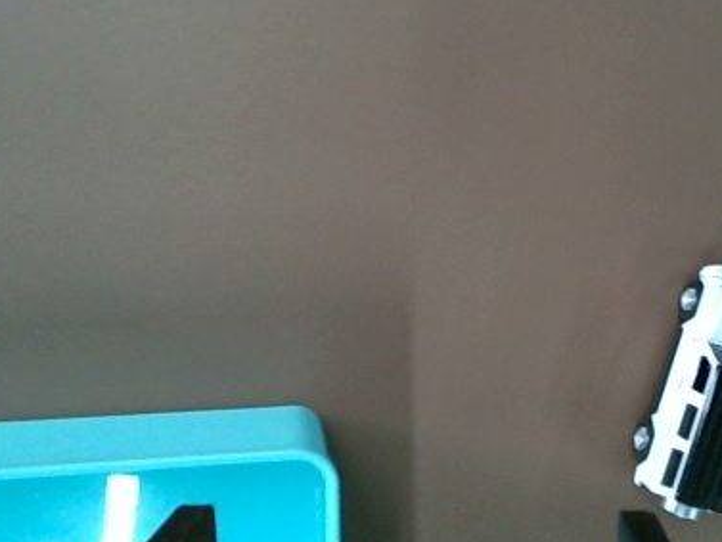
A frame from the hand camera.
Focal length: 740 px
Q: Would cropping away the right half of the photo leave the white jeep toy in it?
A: no
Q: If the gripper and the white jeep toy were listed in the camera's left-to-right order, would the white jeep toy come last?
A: yes
